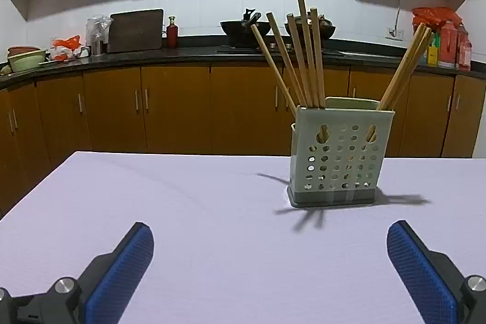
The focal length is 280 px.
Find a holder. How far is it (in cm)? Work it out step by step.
Pixel: (335, 165)
Opposite edges: (337, 205), (344, 97)
Apparent span = √((344 − 337)² + (205 − 97)²) = 108 px
Actual span ≈ 15.9 cm
Depth = focal length × actual span / apparent span = 280 × 15.9 / 108 = 41.2 cm
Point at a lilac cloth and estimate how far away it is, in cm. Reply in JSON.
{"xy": [268, 309], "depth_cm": 23.1}
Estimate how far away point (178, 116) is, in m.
1.49
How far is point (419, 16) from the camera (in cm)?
190.0
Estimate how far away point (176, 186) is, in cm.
43.2
